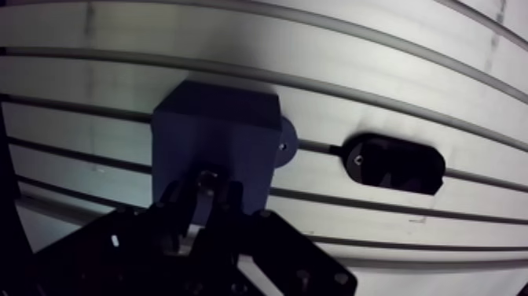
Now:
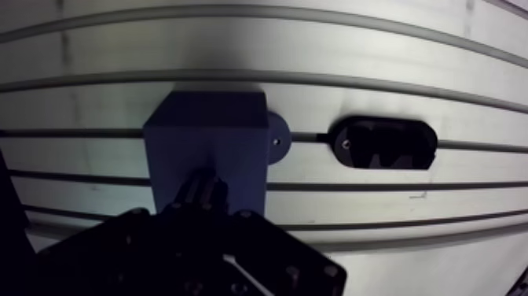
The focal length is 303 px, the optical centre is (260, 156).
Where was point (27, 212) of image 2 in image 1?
[19, 183]
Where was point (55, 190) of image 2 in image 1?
[53, 165]
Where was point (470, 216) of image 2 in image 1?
[463, 246]
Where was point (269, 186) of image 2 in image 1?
[271, 191]
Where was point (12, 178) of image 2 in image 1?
[10, 146]
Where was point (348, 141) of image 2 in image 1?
[361, 157]
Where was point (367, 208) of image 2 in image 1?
[367, 225]
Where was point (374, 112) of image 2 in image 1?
[389, 132]
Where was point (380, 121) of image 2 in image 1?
[394, 142]
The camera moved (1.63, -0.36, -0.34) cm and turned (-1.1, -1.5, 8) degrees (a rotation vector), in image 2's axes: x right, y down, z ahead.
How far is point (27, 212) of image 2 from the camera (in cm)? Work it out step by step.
Same point in image 1: (19, 183)
Lens distortion: too large to triangulate
Estimated depth ≈ 28.7 cm
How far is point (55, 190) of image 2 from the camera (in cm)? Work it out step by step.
Same point in image 1: (53, 165)
Lens distortion: too large to triangulate
Estimated depth ≈ 27.1 cm
